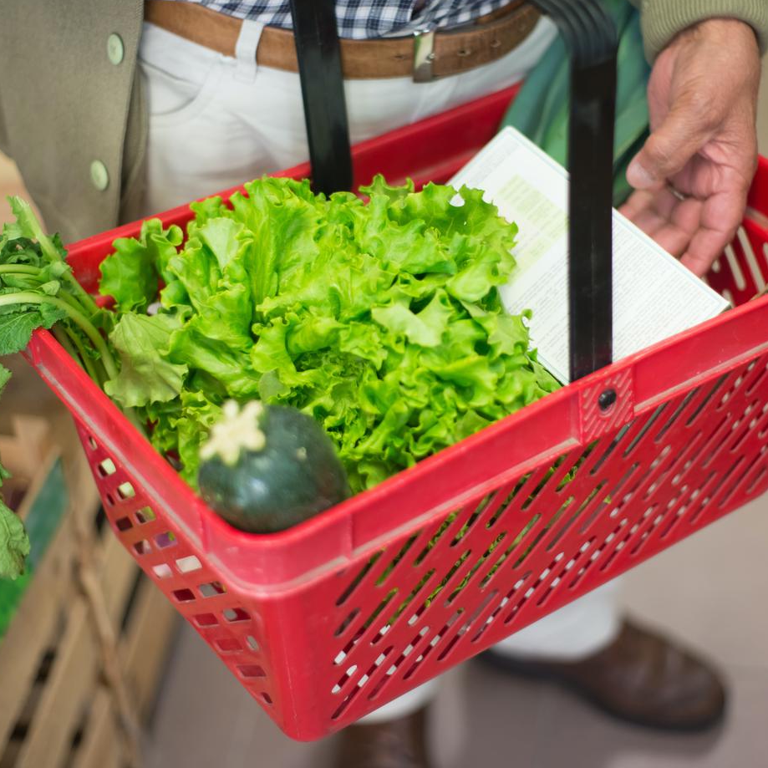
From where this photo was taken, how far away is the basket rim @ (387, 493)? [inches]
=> Maybe 35.5 inches.
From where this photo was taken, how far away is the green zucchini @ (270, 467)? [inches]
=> Maybe 35.2 inches.
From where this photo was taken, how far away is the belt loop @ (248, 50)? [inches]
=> Maybe 45.0 inches.
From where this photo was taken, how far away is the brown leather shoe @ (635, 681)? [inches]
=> Maybe 68.3 inches.
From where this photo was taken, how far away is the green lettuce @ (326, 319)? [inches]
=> Maybe 38.8 inches.
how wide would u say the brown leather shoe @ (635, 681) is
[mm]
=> Maybe 100 millimeters.
